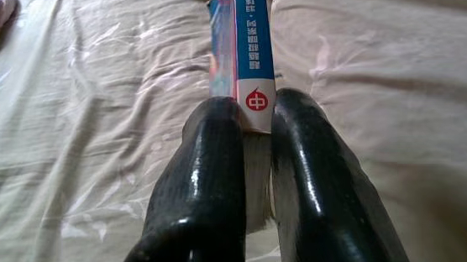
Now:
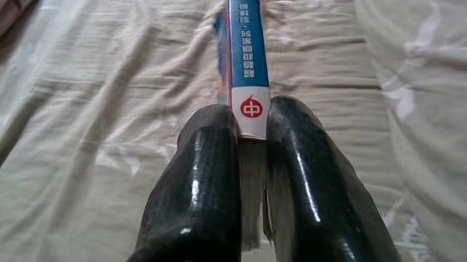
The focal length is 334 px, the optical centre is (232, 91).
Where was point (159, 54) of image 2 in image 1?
[106, 121]
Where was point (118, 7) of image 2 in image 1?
[57, 86]
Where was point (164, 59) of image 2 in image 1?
[112, 125]
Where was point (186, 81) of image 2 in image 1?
[137, 140]
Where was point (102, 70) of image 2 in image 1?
[52, 148]
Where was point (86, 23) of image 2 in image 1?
[28, 107]
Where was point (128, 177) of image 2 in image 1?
[98, 241]
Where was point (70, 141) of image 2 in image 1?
[30, 223]
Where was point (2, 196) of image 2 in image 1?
out of view
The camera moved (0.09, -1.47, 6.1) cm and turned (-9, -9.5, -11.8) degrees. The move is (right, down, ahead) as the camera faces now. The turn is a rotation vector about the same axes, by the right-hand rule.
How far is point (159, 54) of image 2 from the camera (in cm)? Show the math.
Same point in image 1: (106, 121)
Lens distortion: small
Corrected for the turn = (106, 121) rotated by (9, 9.5, 11.8) degrees = (167, 49)
Shift in x = 167 − 159 = 8 px, too small to triangulate
Estimated depth ≈ 51.0 cm
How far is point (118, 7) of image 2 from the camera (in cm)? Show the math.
Same point in image 1: (57, 86)
Lens distortion: small
Corrected for the turn = (57, 86) rotated by (9, 9.5, 11.8) degrees = (129, 7)
Shift in x = 129 − 118 = 11 px
Pixels from centre = 129 − 232 = -103 px
Depth = (focal length × move right − pixels from centre × move ahead) / shift = (334 × 0.09 − (-103) × 6.1) / 11 = (30.06 − (-628.3)) / 11 = 658.36 / 11 = 59.9 cm
